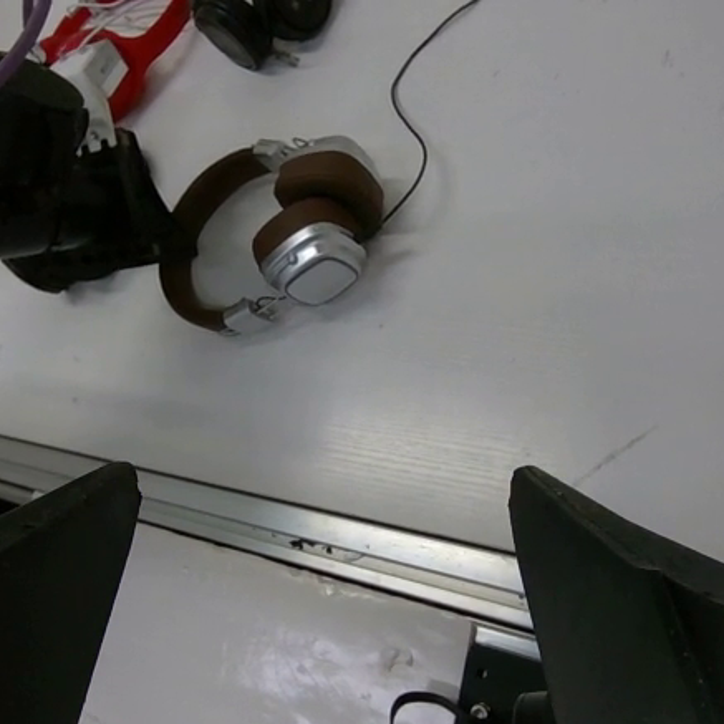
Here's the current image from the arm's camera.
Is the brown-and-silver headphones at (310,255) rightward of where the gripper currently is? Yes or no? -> No.
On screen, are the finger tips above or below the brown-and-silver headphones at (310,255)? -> Below.
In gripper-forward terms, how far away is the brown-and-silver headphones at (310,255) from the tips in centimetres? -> 27.1
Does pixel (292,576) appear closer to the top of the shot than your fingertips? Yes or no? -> No.
